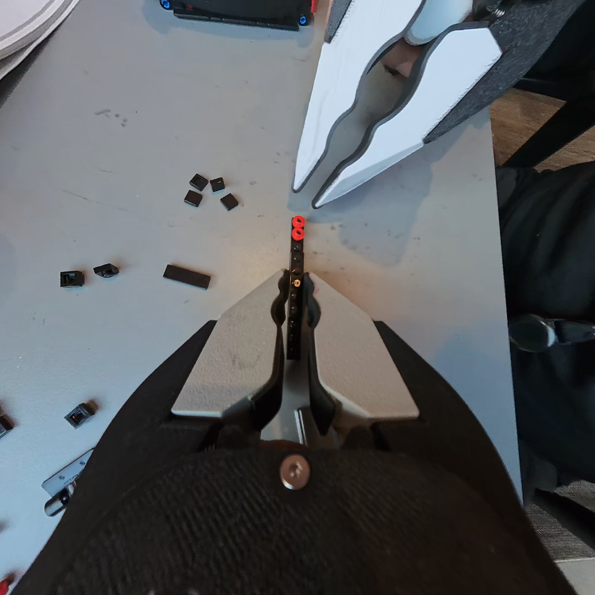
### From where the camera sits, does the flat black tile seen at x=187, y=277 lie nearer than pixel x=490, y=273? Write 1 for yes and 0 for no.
1

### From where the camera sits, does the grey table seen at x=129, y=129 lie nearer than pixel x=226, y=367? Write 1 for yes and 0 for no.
0

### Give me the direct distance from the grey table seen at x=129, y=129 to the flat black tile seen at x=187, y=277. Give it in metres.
roughly 0.101 metres

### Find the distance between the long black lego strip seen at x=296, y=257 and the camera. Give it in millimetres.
roughly 152 millimetres

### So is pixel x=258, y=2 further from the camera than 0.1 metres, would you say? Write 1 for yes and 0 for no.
1

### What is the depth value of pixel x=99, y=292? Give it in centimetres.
roughly 13.3 centimetres

